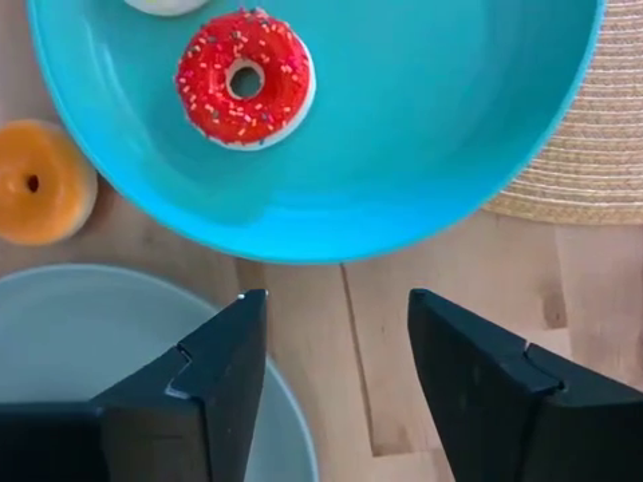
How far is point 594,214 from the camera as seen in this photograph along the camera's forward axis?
0.18 m

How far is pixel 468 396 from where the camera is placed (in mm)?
79

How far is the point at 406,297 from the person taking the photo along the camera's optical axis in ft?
0.60

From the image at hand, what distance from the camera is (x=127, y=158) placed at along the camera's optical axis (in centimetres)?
16.3

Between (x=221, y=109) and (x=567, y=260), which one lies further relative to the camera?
(x=567, y=260)

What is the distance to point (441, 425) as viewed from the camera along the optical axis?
3.54 inches

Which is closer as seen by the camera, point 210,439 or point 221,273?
point 210,439

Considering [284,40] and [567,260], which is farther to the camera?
[567,260]

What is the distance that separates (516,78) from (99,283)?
7.12 inches

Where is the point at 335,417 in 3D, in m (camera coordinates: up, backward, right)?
(-0.075, -0.187, 0.006)

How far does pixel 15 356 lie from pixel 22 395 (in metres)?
0.02

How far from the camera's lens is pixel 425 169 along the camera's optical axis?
0.17 meters

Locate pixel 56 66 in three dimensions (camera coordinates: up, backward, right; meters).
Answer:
(0.064, -0.154, -0.096)

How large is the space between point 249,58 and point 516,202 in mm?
118

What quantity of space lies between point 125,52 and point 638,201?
21.2 centimetres

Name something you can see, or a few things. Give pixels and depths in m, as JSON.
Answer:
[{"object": "bright teal plate", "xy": [441, 147], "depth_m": 0.173}, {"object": "red donut", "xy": [245, 78], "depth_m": 0.161}]

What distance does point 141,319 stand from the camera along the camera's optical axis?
0.602 feet

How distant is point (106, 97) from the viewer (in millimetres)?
167
